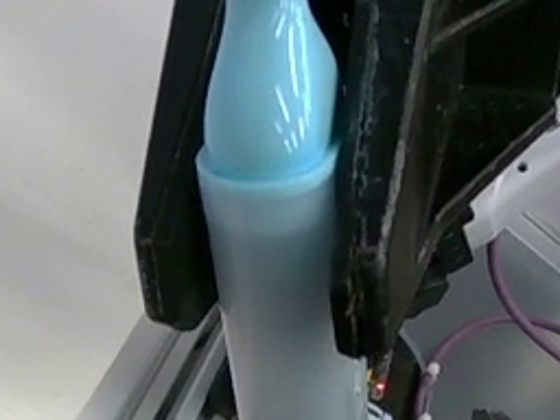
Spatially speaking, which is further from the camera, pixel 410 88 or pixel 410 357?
pixel 410 357

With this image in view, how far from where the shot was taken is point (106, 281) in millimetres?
497

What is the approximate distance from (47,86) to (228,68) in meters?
0.504

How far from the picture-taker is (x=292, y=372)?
0.309ft

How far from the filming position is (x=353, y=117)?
89 millimetres

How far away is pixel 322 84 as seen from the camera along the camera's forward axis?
85 mm

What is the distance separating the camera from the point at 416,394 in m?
0.571

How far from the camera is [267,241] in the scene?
0.086 m

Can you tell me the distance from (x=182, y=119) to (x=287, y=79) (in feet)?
0.050

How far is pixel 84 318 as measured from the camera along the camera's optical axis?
47.4 centimetres

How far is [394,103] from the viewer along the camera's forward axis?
0.292 ft

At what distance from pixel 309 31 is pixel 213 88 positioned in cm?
1.1

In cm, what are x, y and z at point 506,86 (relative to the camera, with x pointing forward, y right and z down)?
(14.3, 3.8, -2.1)

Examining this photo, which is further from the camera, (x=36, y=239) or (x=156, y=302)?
(x=36, y=239)

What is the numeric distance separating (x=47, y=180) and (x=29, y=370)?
127mm

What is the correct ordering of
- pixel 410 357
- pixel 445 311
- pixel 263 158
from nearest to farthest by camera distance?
pixel 263 158, pixel 410 357, pixel 445 311

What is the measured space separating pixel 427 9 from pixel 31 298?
1.331 ft

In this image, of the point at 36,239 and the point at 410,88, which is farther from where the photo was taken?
the point at 36,239

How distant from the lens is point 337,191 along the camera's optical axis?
87mm

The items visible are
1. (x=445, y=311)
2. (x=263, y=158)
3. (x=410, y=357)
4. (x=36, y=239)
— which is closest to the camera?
(x=263, y=158)

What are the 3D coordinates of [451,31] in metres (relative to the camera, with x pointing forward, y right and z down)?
(0.108, 0.022, -0.022)

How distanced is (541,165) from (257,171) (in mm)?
373

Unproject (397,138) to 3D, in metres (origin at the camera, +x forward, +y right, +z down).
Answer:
(0.088, 0.012, -0.007)
